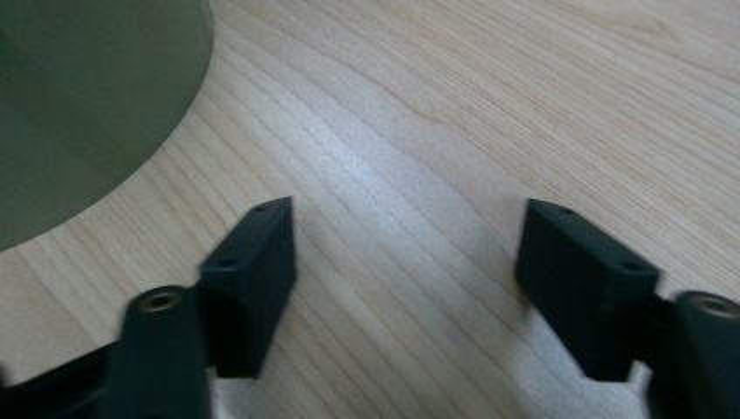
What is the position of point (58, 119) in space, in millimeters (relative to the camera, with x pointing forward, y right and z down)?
(93, -77, -22)

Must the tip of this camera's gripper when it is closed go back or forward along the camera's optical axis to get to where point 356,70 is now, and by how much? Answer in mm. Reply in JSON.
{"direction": "forward", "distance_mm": 24}

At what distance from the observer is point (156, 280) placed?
0.104 m

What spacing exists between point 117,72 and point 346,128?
0.066 meters

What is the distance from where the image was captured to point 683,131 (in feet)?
0.406

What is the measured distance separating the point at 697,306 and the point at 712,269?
0.061 meters

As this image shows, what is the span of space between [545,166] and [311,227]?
75mm

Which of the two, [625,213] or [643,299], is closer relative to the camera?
[643,299]

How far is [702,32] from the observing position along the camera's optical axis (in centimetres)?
14.3

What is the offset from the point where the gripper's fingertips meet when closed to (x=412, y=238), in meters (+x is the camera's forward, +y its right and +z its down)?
(-0.003, 0.004, 0.002)

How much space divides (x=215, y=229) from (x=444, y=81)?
0.298ft

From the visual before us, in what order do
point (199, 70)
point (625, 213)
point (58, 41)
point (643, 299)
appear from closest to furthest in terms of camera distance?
point (643, 299), point (58, 41), point (625, 213), point (199, 70)

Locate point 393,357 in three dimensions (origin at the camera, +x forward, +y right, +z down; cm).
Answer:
(9.6, 0.6, 3.7)

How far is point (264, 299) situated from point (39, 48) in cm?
7.5

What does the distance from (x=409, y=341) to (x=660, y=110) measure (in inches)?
4.53

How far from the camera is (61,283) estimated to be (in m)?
0.104

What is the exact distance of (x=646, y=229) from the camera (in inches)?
4.31

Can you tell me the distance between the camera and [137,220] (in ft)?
0.368

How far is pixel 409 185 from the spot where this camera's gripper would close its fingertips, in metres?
0.015

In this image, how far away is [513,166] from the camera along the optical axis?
0.389 feet

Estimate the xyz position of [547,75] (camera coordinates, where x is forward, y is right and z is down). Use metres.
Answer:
(0.134, 0.063, -0.047)

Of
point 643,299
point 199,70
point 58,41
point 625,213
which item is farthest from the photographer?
point 199,70

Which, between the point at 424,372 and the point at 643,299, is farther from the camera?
the point at 424,372

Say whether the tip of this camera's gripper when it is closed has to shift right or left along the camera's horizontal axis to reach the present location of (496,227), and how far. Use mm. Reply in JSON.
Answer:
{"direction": "right", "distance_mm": 28}

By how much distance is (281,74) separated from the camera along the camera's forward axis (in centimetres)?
13.6

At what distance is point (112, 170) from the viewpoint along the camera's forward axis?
11.2cm
